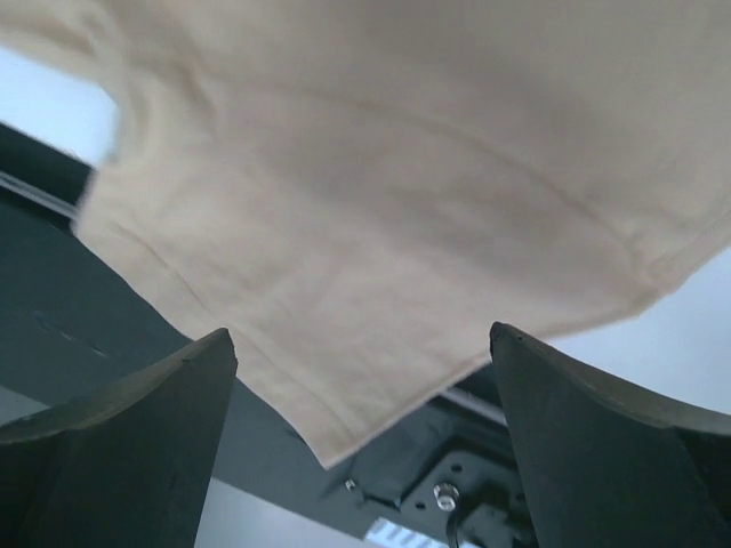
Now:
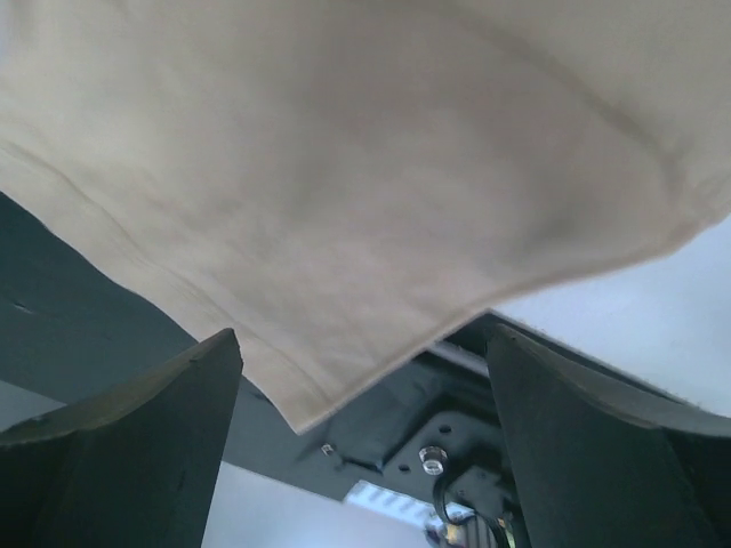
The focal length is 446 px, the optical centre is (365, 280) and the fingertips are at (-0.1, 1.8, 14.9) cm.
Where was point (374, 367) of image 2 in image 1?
[393, 409]
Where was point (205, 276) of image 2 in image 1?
[253, 328]
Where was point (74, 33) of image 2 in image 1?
[172, 145]
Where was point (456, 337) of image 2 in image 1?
[465, 383]
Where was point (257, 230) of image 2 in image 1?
[300, 292]
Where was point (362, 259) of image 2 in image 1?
[384, 317]
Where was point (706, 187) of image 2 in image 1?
[660, 264]
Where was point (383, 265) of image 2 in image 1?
[402, 321]
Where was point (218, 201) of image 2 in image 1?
[270, 268]
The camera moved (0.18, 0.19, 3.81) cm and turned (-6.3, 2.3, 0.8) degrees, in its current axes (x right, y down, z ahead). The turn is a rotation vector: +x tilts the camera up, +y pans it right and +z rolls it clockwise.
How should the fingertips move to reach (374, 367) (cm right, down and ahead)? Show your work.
Same point in image 1: (393, 409)
Lens distortion: small
Corrected for the turn = (393, 409) rotated by (6.3, -2.3, -0.8) degrees = (376, 357)
Parallax in y = 357 - 367 = -10 px
Pixels from centre = 357 - 280 = 77 px
Depth = (focal length · move down - pixels from centre · move ahead) / parallax = (446 · 0.19 - 77 · 3.81) / (-10) = (84.74 - 293.37) / (-10) = -208.63 / (-10) = 20.9 cm
Right of the camera = (x - centre x) · depth / focal length = (374 - 365) · 20.9 / 446 = 0.4 cm
Down from the camera = (y - centre y) · depth / focal length = (367 - 280) · 20.9 / 446 = 4.1 cm
Offset = (right, down, depth) - fingertips = (0.4, 4.1, 20.9) - (-0.1, 1.8, 14.9) = (0.5, 2.3, 6.0) cm
Between the fingers? no
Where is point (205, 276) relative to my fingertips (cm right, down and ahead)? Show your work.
Same point in image 1: (253, 328)
Lens distortion: small
Corrected for the turn = (253, 328) rotated by (6.3, -2.3, -0.8) degrees = (235, 281)
Parallax in x = 235 - 205 = 30 px
Pixels from centre = 235 - 365 = -130 px
Depth = (focal length · move right - pixels from centre · move ahead) / parallax = (446 · 0.18 - (-130) · 3.81) / 30 = (80.28 - (-495.3)) / 30 = 575.58 / 30 = 19.2 cm
Right of the camera = (x - centre x) · depth / focal length = (205 - 365) · 19.2 / 446 = -6.9 cm
Down from the camera = (y - centre y) · depth / focal length = (276 - 280) · 19.2 / 446 = -0.2 cm
Offset = (right, down, depth) - fingertips = (-6.9, -0.2, 19.2) - (-0.1, 1.8, 14.9) = (-6.8, -2.0, 4.3) cm
Between the fingers? no
